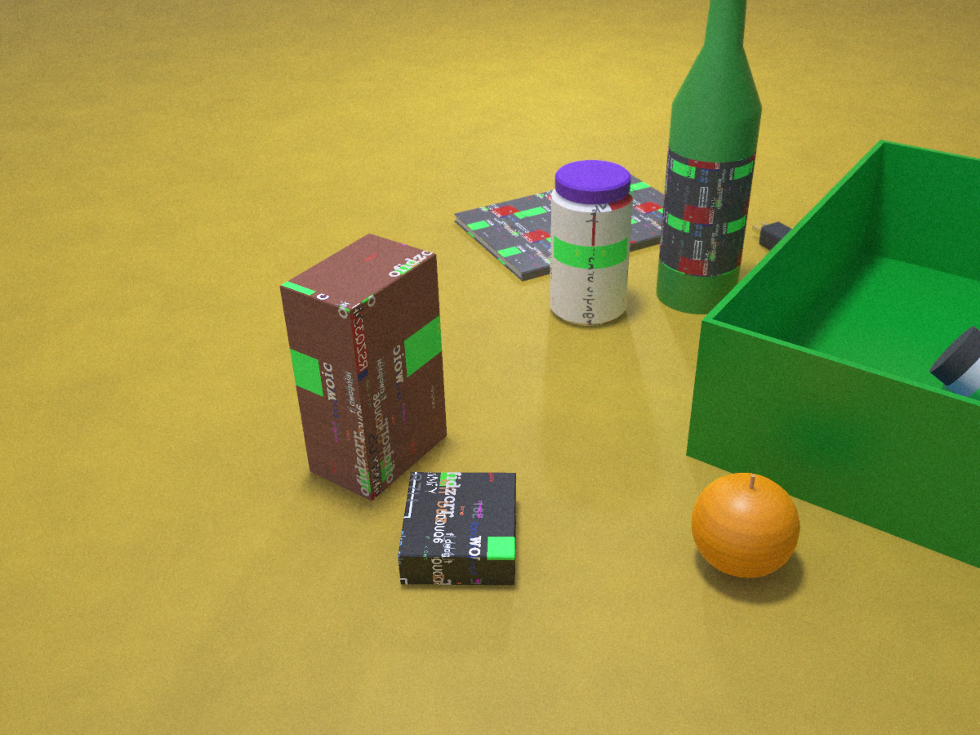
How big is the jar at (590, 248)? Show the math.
Actual size ≈ 14.7 cm
Opposite edges: (589, 325), (592, 160)
Apparent size = √((592 - 589)² + (325 - 160)²) = 165 px
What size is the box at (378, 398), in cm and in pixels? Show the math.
Actual size ≈ 17.7 cm
Opposite edges: (353, 243), (392, 483)
Apparent size = √((392 - 353)² + (483 - 243)²) = 243 px
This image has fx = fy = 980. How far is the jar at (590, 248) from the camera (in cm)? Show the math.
Distance = focal length × actual size / apparent size = 980 × 14.7 / 165 = 87.3 cm
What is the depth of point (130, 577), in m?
0.648
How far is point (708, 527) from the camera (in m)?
0.612
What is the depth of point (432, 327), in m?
0.701
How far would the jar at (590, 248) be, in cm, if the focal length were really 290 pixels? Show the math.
Distance = focal length × actual size / apparent size = 290 × 14.7 / 165 = 25.8 cm
